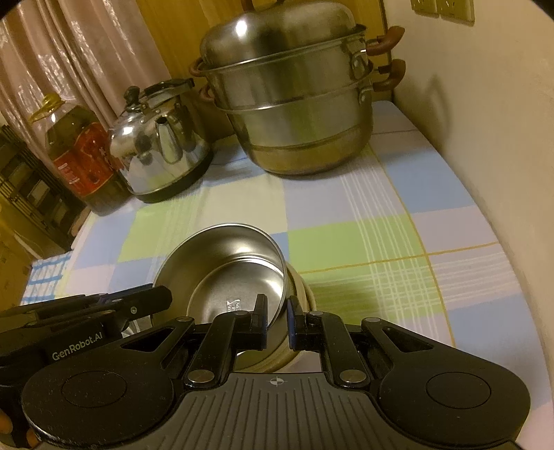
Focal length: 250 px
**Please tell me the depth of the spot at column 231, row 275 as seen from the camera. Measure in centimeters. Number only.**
20.4

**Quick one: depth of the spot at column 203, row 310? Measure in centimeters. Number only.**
19.7

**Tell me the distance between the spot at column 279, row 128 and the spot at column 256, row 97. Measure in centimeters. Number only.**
5.8

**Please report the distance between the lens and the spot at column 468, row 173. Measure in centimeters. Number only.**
32.1

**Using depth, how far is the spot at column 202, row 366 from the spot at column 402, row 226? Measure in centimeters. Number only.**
32.9

